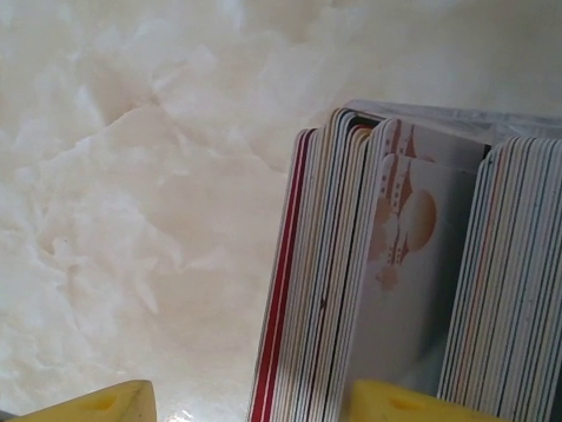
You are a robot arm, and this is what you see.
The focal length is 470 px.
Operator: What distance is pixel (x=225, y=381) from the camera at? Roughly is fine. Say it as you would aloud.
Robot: eight inches
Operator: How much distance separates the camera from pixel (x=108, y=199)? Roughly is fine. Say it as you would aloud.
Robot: nine inches
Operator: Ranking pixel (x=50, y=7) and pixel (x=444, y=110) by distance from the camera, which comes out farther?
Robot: pixel (x=50, y=7)
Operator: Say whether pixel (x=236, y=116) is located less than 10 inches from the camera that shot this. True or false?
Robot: true
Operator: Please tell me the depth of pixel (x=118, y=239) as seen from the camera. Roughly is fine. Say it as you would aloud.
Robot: eight inches
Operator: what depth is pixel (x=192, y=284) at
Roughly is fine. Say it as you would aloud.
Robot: eight inches
